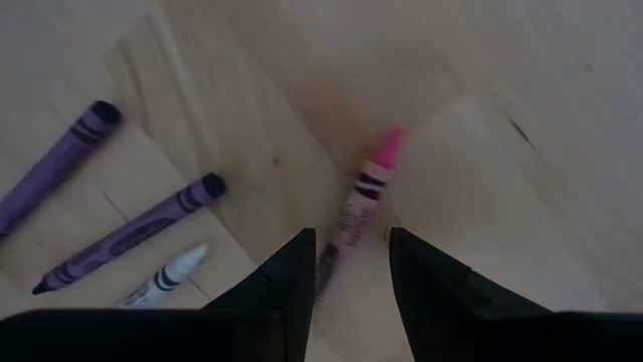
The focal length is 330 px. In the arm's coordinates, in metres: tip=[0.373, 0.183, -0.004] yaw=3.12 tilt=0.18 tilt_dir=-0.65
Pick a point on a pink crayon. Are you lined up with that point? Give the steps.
Pink crayon: pixel (364, 193)
Going straight down, the gripper lands at: (356, 232)
Offset right in the image ≈ 0.002 m
Offset up in the image ≈ 0.014 m
Image right, in the arm's axes = (cos(yaw), sin(yaw)) = (cos(3.12), sin(3.12)) = (-1.000, 0.022)
Image up, in the arm's axes = (-sin(yaw), cos(yaw)) = (-0.022, -1.000)
Move = offset right × image right + offset up × image up = 0.002 × (-1.000, 0.022) + 0.014 × (-0.022, -1.000) = (-0.002, -0.014) m
New position = tip + move = (0.373, 0.183) + (-0.002, -0.014) = (0.371, 0.169) m
Distance to move = √((-0.002)² + (-0.014)²) = 0.014 m
Lined up (within 0.02 m)? 0.014 < 0.02, so yes
